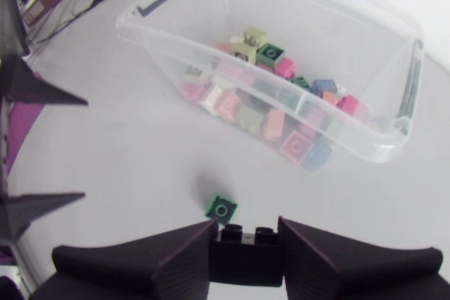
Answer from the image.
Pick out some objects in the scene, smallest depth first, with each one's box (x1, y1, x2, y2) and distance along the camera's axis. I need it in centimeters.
1. pink toy brick: [299, 108, 324, 138], 12.7 cm
2. pink toy brick: [216, 61, 244, 79], 13.7 cm
3. blue toy brick: [302, 141, 332, 172], 20.5 cm
4. clear plastic bin: [117, 0, 423, 170], 22.4 cm
5. green toy brick: [205, 195, 238, 224], 26.4 cm
6. pink toy brick: [337, 94, 360, 116], 28.3 cm
7. green toy brick: [230, 42, 256, 65], 28.6 cm
8. pink toy brick: [322, 91, 339, 105], 28.7 cm
9. green toy brick: [244, 27, 267, 49], 28.9 cm
10. blue toy brick: [310, 80, 337, 96], 29.3 cm
11. pink toy brick: [182, 84, 206, 103], 29.7 cm
12. green toy brick: [256, 43, 285, 70], 29.9 cm
13. pink toy brick: [274, 57, 296, 80], 30.2 cm

